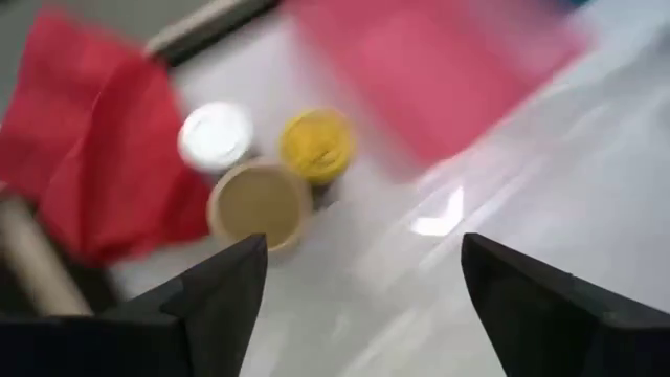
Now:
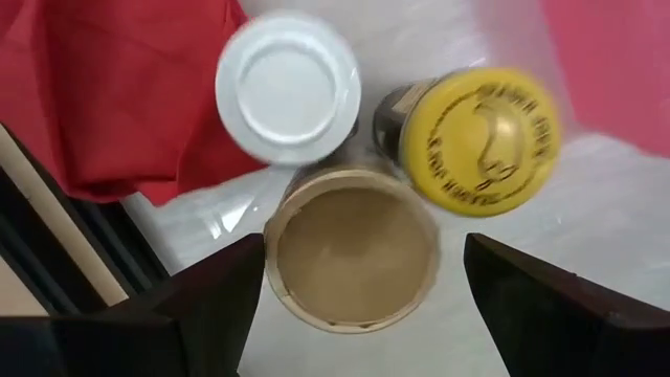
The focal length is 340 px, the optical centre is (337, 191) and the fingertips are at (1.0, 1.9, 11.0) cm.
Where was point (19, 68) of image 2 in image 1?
[67, 172]
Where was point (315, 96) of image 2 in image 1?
[228, 135]
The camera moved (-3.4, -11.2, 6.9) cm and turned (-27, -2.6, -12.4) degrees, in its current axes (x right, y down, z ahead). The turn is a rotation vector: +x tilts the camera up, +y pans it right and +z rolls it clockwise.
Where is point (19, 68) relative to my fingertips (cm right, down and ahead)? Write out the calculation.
In image 1: (67, 172)
Lens distortion: small
With the camera's turn undone = (67, 172) rotated by (27, 2.6, 12.4) degrees = (72, -73)
Shift in y = -73 - 68 = -141 px
Pixels from centre = -73 - 191 = -264 px
Depth = (focal length * move down - pixels from centre * move ahead) / shift = (340 * (-11.2) - (-264) * 6.9) / (-141) = (-3808 - (-1821.6)) / (-141) = -1986.4 / (-141) = 14.1 cm
Right of the camera = (x - centre x) * depth / focal length = (19 - 337) * 14.1 / 340 = -13.2 cm
Down from the camera = (y - centre y) * depth / focal length = (68 - 191) * 14.1 / 340 = -5.1 cm
Offset = (right, down, depth) - fingertips = (-13.2, -5.1, 14.1) - (1.0, 1.9, 11.0) = (-14.2, -7.0, 3.1) cm
Between the fingers? no
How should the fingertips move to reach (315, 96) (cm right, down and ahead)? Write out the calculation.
In image 1: (228, 135)
Lens distortion: small
With the camera's turn undone = (228, 135) rotated by (27, 2.6, 12.4) degrees = (259, -84)
Shift in y = -84 - 96 = -180 px
Pixels from centre = -84 - 191 = -275 px
Depth = (focal length * move down - pixels from centre * move ahead) / shift = (340 * (-11.2) - (-275) * 6.9) / (-180) = (-3808 - (-1897.5)) / (-180) = -1910.5 / (-180) = 10.6 cm
Right of the camera = (x - centre x) * depth / focal length = (315 - 337) * 10.6 / 340 = -0.7 cm
Down from the camera = (y - centre y) * depth / focal length = (96 - 191) * 10.6 / 340 = -3.0 cm
Offset = (right, down, depth) - fingertips = (-0.7, -3.0, 10.6) - (1.0, 1.9, 11.0) = (-1.7, -4.9, -0.4) cm
Between the fingers? no
